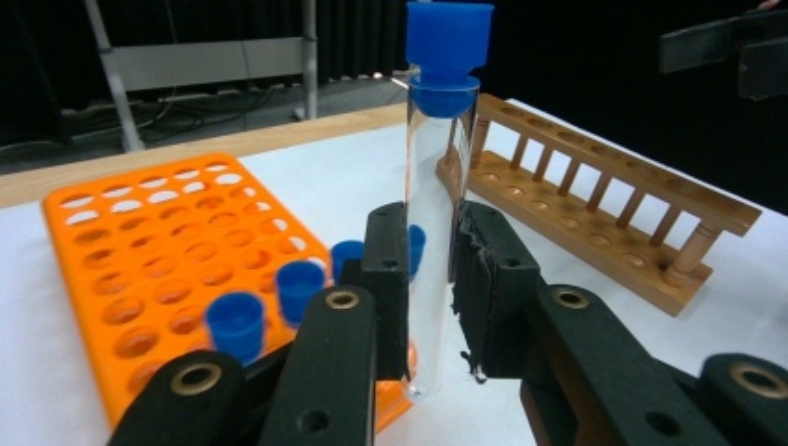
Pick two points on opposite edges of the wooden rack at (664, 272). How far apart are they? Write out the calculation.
Real size: about 9.1 cm
Edge pixels: (576, 255), (621, 151)
Size in the image = sqrt((621 - 576)^2 + (255 - 151)^2) = 113 px
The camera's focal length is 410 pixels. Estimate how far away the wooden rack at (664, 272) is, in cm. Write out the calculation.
Depth = focal length * real size / size in the image = 410 * 9.1 / 113 = 33.0 cm
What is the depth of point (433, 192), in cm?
7.8
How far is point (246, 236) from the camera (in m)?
0.25
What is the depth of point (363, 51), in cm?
240.2
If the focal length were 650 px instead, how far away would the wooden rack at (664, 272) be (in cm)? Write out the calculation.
Depth = focal length * real size / size in the image = 650 * 9.1 / 113 = 52.3 cm
